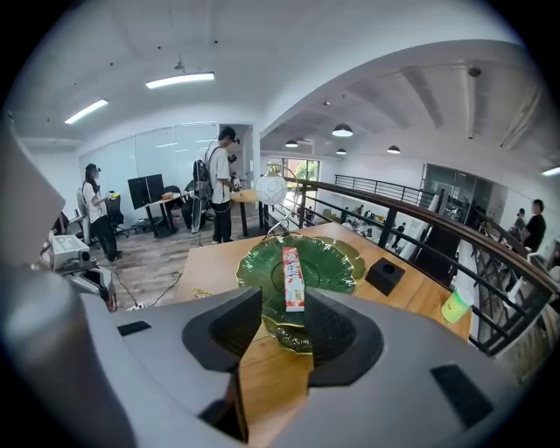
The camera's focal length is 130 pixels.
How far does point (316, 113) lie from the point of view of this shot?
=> 347.6 cm
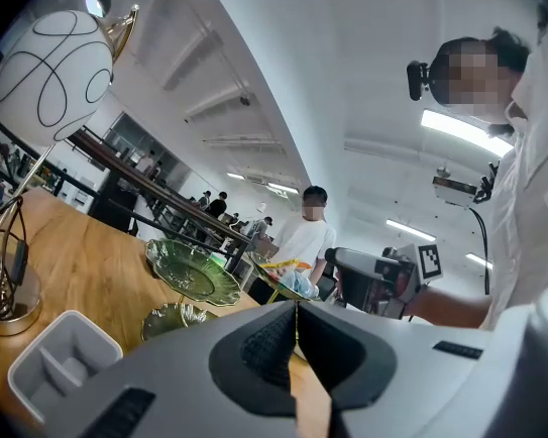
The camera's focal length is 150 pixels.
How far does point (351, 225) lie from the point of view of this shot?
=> 447.9 cm
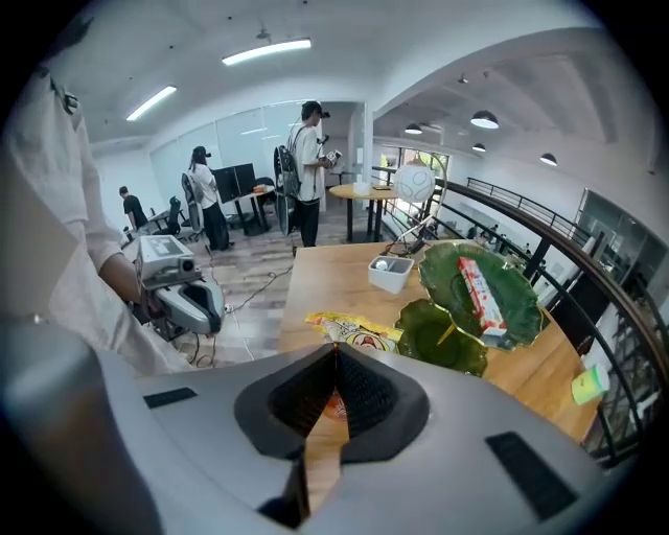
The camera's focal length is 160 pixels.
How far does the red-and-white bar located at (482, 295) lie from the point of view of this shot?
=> 13.6 cm
